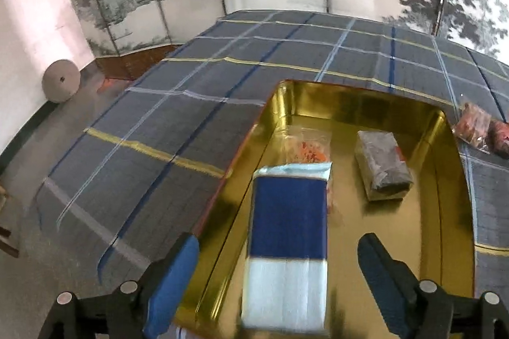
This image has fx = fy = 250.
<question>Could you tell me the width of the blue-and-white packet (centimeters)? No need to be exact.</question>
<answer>roughly 5 cm</answer>
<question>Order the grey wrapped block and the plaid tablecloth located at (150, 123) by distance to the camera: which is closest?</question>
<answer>the grey wrapped block</answer>
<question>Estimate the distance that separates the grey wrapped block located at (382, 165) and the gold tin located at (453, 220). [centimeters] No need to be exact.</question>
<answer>roughly 8 cm</answer>
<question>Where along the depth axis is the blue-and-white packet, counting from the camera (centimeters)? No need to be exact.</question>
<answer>roughly 16 cm</answer>
